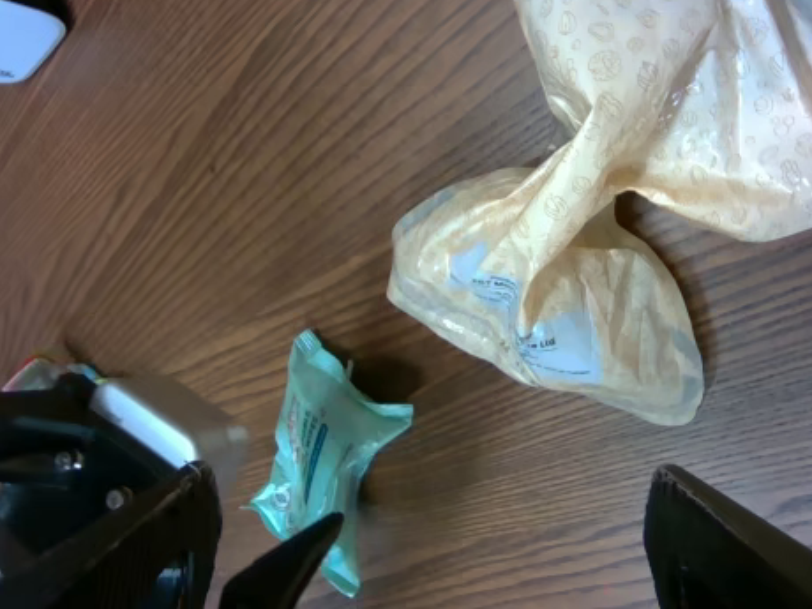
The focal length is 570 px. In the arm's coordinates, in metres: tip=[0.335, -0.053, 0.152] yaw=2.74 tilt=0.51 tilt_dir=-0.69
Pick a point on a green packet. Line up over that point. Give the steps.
Green packet: pixel (338, 426)
Going straight down, the gripper lands at: (590, 311)
Gap right in the picture ≈ -0.122 m
Gap up in the picture ≈ -0.087 m
Picture right, in the arm's axes = (cos(yaw), sin(yaw)) = (cos(2.74), sin(2.74)) = (-0.920, 0.391)
Picture up, in the arm's axes = (-sin(yaw), cos(yaw)) = (-0.391, -0.920)
Move = gap right × picture right + gap up × picture up = -0.122 × (-0.920, 0.391) + (-0.087) × (-0.391, -0.920) = (0.146, 0.032) m
New position = tip + move = (0.335, -0.053) + (0.146, 0.032) = (0.481, -0.021) m
Distance to move = √(0.146² + 0.032²) = 0.149 m
Lined up before the move (within 0.02 m)? 0.149 ≥ 0.02, so no
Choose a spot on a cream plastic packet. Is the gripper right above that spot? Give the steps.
Cream plastic packet: pixel (749, 105)
Going straight down, the gripper lands at: (590, 311)
Gap right in the picture ≈ 0.037 m
Gap up in the picture ≈ 0.064 m
Picture right, in the arm's axes = (cos(yaw), sin(yaw)) = (cos(2.74), sin(2.74)) = (-0.920, 0.391)
Picture up, in the arm's axes = (-sin(yaw), cos(yaw)) = (-0.391, -0.920)
Move = gap right × picture right + gap up × picture up = 0.037 × (-0.920, 0.391) + 0.064 × (-0.391, -0.920) = (-0.059, -0.044) m
New position = tip + move = (0.335, -0.053) + (-0.059, -0.044) = (0.276, -0.097) m
Distance to move = √((-0.059)² + (-0.044)²) = 0.074 m
Lined up (within 0.02 m)? 0.074 ≥ 0.02, so no
